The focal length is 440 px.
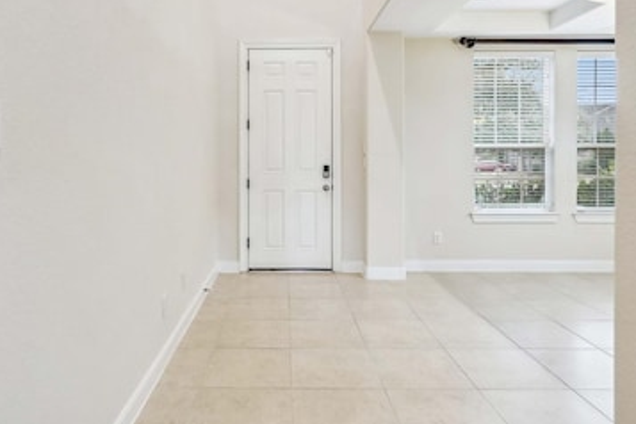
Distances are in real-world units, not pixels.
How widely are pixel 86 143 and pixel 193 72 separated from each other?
189 cm

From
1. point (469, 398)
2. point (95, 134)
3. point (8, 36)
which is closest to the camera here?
point (8, 36)

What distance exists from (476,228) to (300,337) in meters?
2.68

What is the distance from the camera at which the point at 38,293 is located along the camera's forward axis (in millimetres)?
1135

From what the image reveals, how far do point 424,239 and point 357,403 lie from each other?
112 inches

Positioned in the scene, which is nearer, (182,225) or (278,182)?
(182,225)

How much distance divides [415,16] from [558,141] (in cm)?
224

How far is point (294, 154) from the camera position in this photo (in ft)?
14.3

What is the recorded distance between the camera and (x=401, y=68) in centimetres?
402

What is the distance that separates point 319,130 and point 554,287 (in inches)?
103

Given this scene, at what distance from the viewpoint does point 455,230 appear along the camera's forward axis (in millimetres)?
4828

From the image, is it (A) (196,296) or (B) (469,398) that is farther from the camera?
(A) (196,296)

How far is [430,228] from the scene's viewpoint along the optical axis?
15.8 feet

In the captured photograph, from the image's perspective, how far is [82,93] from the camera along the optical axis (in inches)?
52.4

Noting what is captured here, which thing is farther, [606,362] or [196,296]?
[196,296]

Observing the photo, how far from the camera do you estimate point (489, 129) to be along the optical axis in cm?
474

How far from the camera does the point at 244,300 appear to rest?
3.63 meters

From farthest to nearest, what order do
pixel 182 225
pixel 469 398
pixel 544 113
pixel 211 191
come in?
pixel 544 113 → pixel 211 191 → pixel 182 225 → pixel 469 398

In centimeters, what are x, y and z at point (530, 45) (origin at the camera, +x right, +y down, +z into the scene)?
(217, -176, 457)

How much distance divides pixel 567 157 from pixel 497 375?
3090mm

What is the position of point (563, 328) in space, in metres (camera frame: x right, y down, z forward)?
(1.70, 0.78, 3.37)

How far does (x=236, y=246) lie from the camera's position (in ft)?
14.5

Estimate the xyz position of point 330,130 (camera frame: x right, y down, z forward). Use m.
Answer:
(0.10, -0.84, 4.33)
